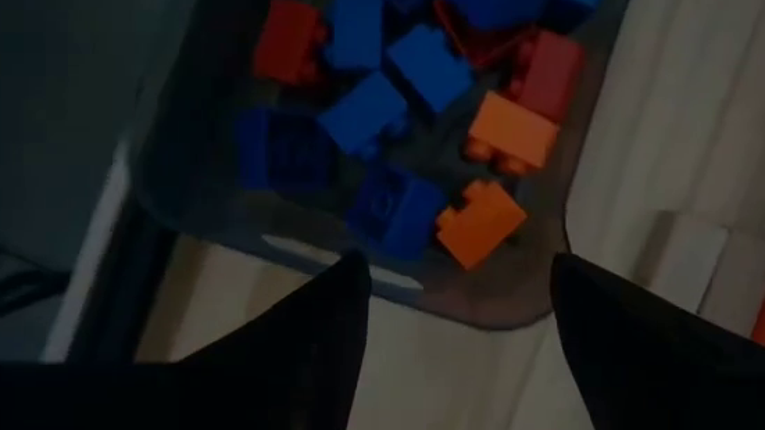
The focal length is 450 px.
(1) Suppose the pale wooden block at pixel (749, 260) gets towed away from the small blue brick at pixel (438, 74). Which side of the pale wooden block at pixel (749, 260) is at the back, left or right?
Solution: left
(2) To guard the small blue brick at pixel (438, 74) against a sideways collision with the pale wooden block at pixel (749, 260), on which side of the small blue brick at pixel (438, 74) should a bumper go, left or right?
Solution: right
